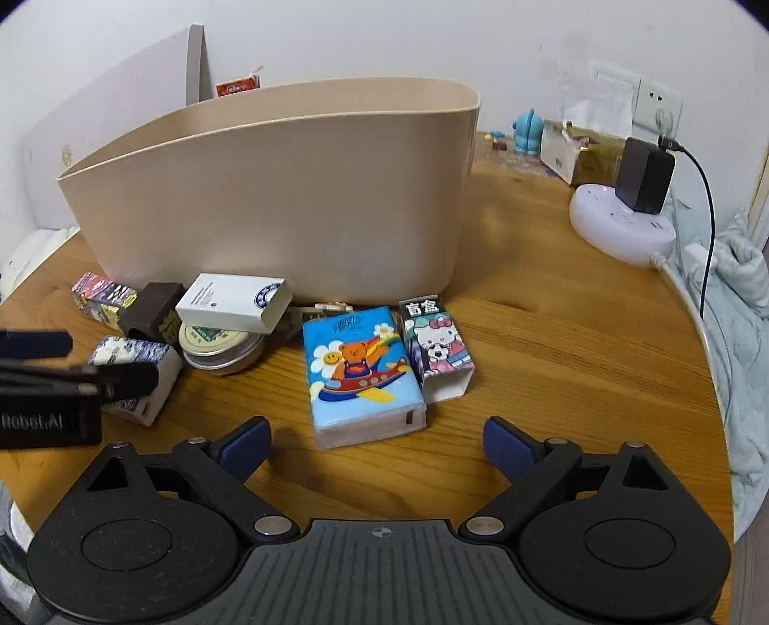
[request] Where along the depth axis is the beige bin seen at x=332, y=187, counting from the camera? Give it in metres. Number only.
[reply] 0.150
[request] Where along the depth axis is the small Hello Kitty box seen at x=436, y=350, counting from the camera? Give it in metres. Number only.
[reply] 0.164
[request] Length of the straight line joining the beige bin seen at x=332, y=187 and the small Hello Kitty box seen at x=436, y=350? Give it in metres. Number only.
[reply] 0.088
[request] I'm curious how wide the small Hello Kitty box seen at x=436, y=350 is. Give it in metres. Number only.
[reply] 0.027
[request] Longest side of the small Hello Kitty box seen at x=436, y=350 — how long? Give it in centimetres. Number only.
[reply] 5.5
